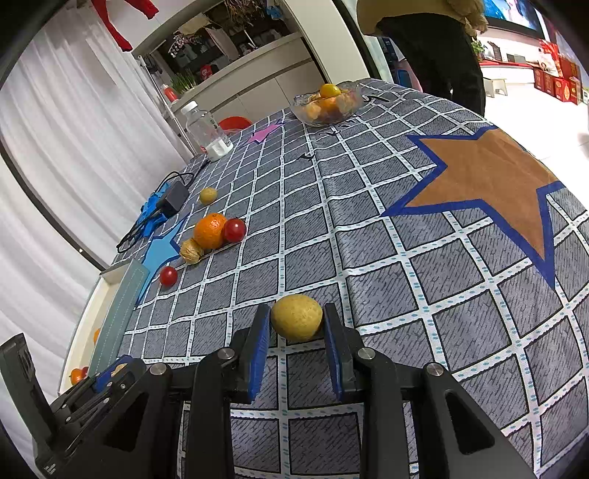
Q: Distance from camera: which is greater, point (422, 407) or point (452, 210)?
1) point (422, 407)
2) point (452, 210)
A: 2) point (452, 210)
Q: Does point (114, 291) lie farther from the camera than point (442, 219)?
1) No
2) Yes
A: 2) Yes
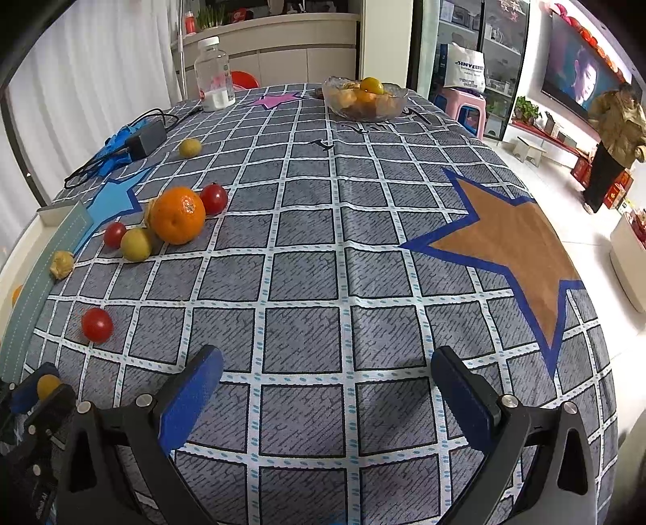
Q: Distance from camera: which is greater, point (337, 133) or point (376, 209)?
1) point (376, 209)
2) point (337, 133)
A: 2) point (337, 133)
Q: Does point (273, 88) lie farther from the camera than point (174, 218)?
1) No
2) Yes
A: 2) Yes
